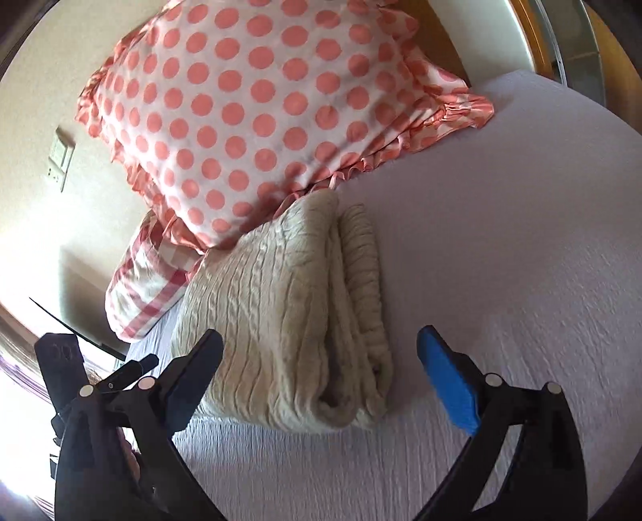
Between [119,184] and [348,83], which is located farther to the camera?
[119,184]

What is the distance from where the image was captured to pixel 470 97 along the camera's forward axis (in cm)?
22.4

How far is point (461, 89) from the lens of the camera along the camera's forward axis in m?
0.23

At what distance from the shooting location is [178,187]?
291 mm

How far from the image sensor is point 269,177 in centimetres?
29.1

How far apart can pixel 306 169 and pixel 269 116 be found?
3.25 inches

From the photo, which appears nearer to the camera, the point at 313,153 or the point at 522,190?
the point at 522,190

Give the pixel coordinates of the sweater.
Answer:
(281,321)

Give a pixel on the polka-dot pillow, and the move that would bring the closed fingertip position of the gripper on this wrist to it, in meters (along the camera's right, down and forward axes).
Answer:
[249, 104], offset (-0.082, -0.216, 0.103)

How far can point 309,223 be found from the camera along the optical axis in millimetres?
183

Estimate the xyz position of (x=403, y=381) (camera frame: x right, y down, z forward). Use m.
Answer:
(0.050, 0.073, 0.134)

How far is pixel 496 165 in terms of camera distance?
173 mm

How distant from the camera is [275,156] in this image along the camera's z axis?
0.28 m

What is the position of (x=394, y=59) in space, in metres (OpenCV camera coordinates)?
(0.091, -0.252, 0.219)

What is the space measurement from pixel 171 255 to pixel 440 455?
0.44m

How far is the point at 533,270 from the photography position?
115mm

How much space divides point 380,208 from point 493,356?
0.554 ft

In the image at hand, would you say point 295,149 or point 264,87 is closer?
point 264,87

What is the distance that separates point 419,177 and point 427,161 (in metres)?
0.03
